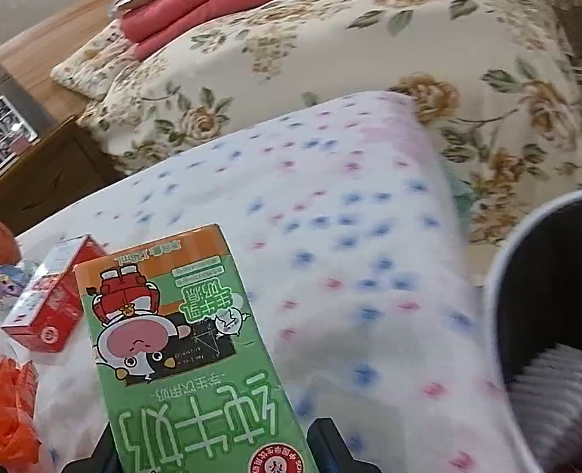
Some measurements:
Which one's further back, pixel <454, 149> or the green milk carton at pixel <193, 378>? pixel <454, 149>
Camera distance of pixel <534, 105> (centimetres)? Round it. Write numbers in words. sixty-two centimetres
Between pixel <433, 216> and pixel <162, 209>, what's closest to the camera? pixel <433, 216>
Distance to pixel <508, 322> exceeds distance to pixel <216, 265> by how much (centimetres)? Round it. Write numbers in words. six centimetres
how far is it pixel <508, 322> to the green milk carton at pixel <193, 378>
Measure in centimetres. Round it. Write numbers in words. fifteen centimetres
Does pixel <490, 341> sit beyond the 40 centimetres mark from the camera? no
Find the distance between pixel <162, 209> and pixel <454, 149>. Measure in centimetres. Round it. Write numbers in words. sixty-five centimetres
